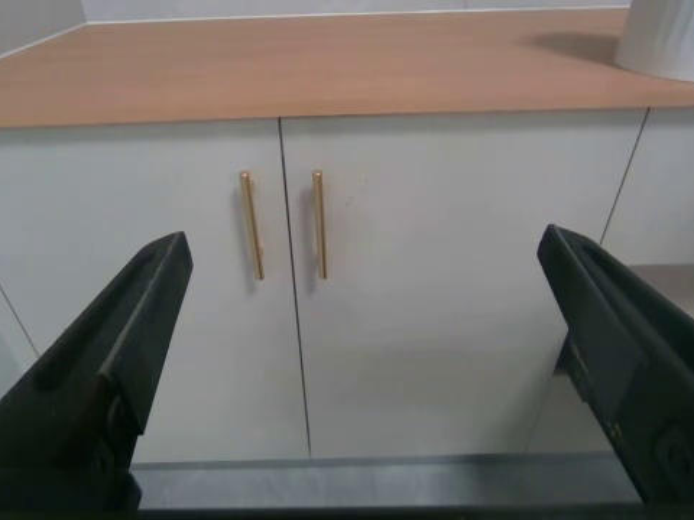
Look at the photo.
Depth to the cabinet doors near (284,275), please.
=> 23.9 inches.
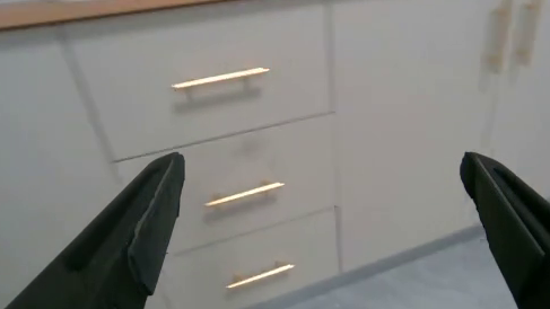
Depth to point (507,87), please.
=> 31.6 inches.
